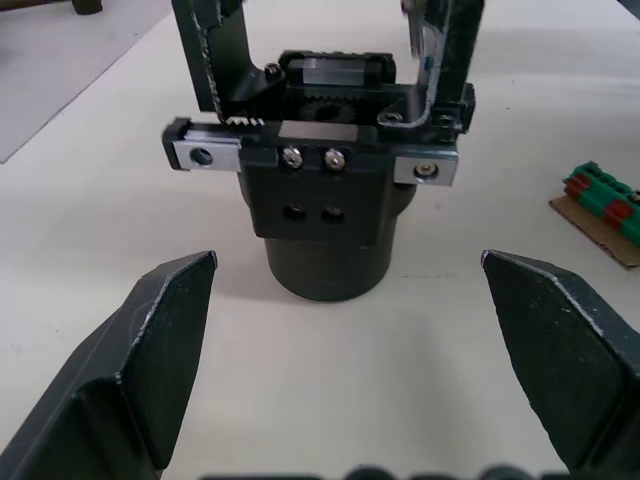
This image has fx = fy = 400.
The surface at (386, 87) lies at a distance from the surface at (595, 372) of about 9.0 cm.
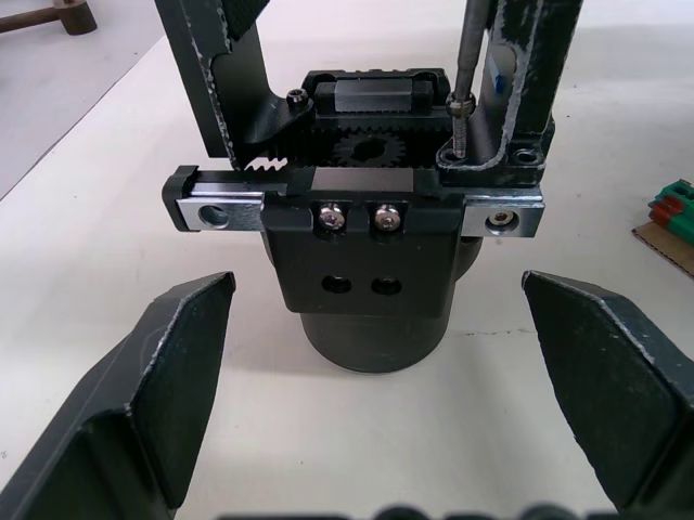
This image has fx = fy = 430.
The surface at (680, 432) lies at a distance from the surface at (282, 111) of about 9.5 cm.
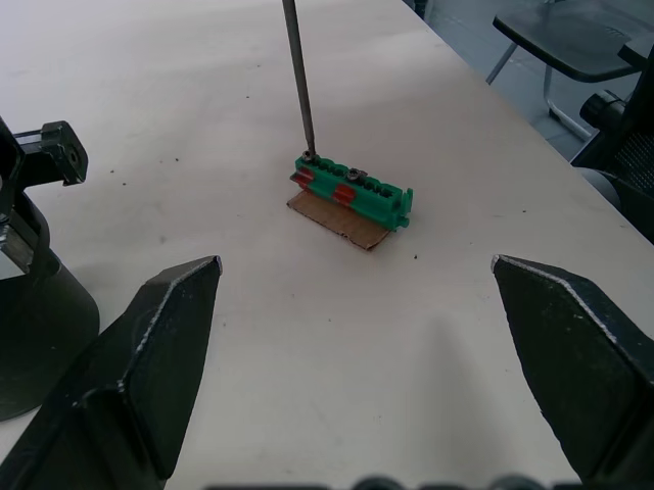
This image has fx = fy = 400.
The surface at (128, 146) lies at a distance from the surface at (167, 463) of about 16.1 cm.
